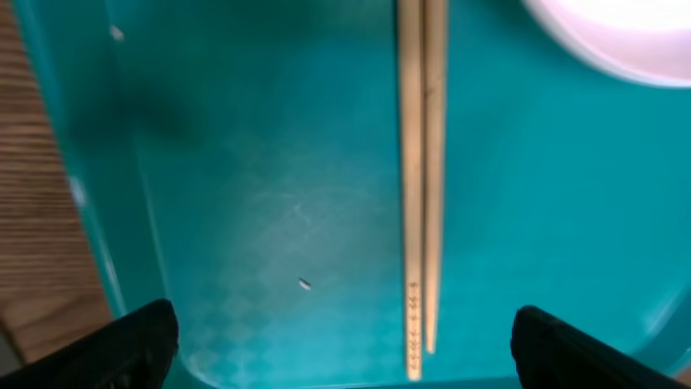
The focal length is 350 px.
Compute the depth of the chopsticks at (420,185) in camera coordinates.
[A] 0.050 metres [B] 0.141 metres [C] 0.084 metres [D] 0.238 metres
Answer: [B] 0.141 metres
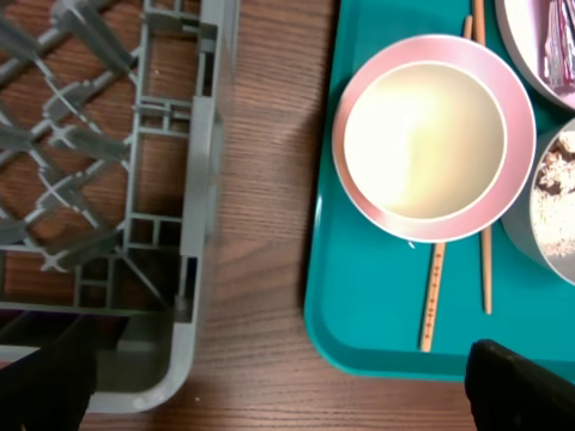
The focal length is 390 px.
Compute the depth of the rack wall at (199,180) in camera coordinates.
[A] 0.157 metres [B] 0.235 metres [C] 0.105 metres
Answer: [A] 0.157 metres
